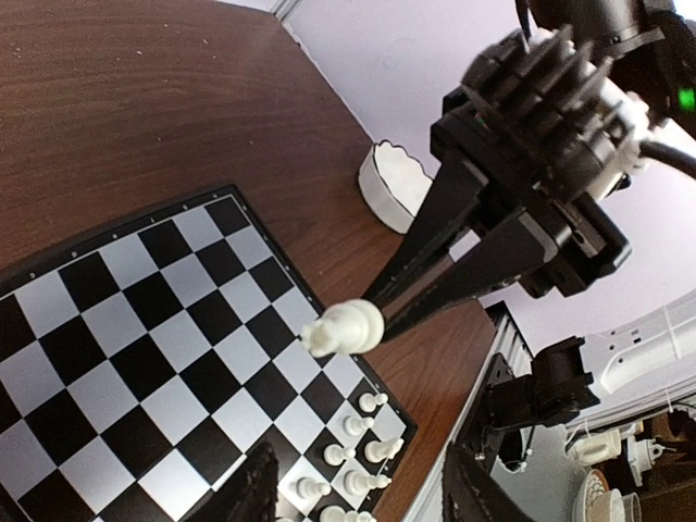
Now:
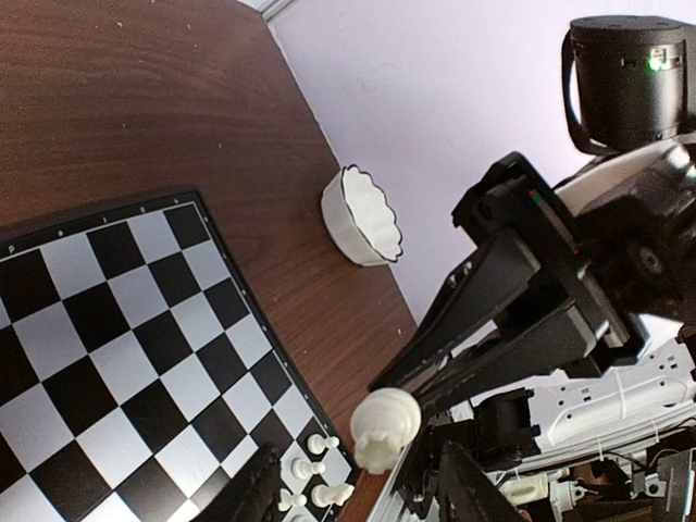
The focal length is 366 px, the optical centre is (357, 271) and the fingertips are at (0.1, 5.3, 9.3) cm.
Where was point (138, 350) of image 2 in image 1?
[192, 326]
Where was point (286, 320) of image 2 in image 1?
[333, 290]
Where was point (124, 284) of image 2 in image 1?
[175, 271]
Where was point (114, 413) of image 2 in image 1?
[173, 380]
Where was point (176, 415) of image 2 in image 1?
[230, 380]
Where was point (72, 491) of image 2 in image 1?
[137, 448]
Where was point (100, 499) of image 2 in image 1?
[162, 455]
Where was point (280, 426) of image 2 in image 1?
[330, 387]
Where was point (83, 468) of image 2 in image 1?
[147, 428]
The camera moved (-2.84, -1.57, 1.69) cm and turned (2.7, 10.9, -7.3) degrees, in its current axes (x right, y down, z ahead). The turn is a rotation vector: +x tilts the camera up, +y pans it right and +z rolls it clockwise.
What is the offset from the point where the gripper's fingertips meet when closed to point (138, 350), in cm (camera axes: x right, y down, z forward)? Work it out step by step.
Same point in image 1: (192, 326)
Lens distortion: too large to triangulate
Depth: about 17.9 cm
Right of the camera: about -12.4 cm
Down from the camera: about 4.5 cm
Offset = (right, down, depth) - fingertips = (-12.4, 4.5, 17.9) - (0.1, 5.3, 9.3) = (-12.5, -0.8, 8.6) cm
Would closing now pinch that exact spot? no
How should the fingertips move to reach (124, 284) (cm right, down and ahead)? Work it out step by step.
Same point in image 1: (175, 271)
Lens distortion: too large to triangulate
Depth: about 18.5 cm
Right of the camera: about -13.7 cm
Down from the camera: about 0.8 cm
Offset = (right, down, depth) - fingertips = (-13.7, 0.8, 18.5) - (0.1, 5.3, 9.3) = (-13.8, -4.5, 9.2) cm
Would closing now pinch that exact spot? no
